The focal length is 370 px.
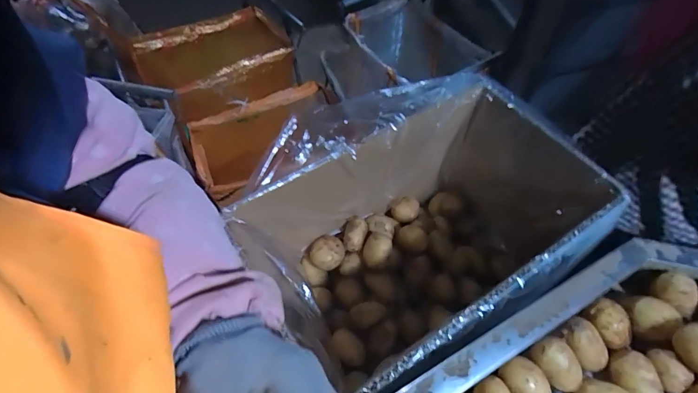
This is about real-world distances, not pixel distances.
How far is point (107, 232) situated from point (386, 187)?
0.458 m

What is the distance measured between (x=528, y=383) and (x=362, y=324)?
0.265 m

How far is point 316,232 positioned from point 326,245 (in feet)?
0.083

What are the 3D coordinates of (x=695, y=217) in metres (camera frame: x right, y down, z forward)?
(0.552, 0.034, 0.587)

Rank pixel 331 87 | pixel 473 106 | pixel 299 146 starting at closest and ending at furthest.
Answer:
pixel 299 146 → pixel 473 106 → pixel 331 87

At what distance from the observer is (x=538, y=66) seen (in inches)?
39.89

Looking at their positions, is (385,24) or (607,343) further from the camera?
(385,24)

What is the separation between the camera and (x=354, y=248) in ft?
1.869

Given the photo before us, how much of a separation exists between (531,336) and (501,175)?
1.000 feet

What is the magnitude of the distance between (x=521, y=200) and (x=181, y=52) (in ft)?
3.573

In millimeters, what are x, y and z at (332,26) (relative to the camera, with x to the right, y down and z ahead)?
(-82, -873, 1946)

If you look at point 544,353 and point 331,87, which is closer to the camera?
point 544,353

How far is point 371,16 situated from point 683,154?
0.666 meters

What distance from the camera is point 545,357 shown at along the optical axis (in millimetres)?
325

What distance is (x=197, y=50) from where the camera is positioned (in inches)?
45.02

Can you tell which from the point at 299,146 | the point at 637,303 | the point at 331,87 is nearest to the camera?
the point at 637,303

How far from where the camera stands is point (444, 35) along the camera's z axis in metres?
0.875

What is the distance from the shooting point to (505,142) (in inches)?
20.81

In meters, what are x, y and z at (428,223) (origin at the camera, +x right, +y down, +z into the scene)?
(0.138, 0.047, 0.646)

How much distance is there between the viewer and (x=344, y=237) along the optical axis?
1.907 feet

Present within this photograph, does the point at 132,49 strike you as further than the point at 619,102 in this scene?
Yes

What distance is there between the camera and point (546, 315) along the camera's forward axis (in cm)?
33.0

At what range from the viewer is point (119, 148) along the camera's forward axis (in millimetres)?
289
